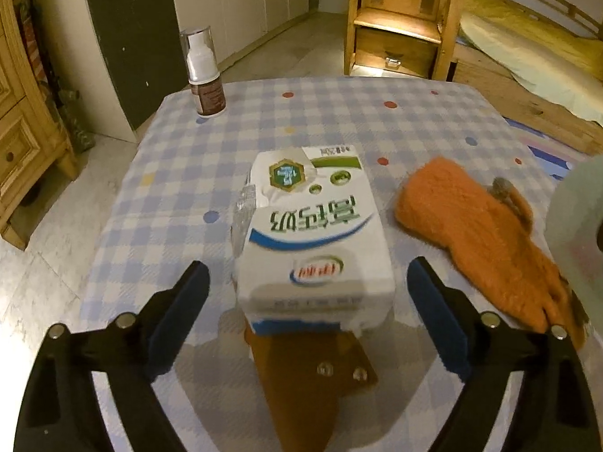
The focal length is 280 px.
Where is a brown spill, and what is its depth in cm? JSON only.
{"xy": [309, 382], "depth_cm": 10.5}
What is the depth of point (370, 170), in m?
0.217
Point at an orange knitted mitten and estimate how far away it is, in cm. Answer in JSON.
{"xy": [479, 235], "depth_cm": 15.7}
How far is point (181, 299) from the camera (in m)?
0.082
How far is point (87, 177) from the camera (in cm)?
81.8
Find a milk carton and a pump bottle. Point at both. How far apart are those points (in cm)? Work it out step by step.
Milk carton: pixel (313, 235), depth ≈ 12.3 cm
Pump bottle: pixel (204, 74), depth ≈ 23.9 cm
Offset across the image ≈ 17.1 cm
Depth offset = 23.9 - 12.3 = 11.6 cm
Total distance = √(offset across the image² + depth offset²) = √(17.1² + 11.6²) = 20.7 cm
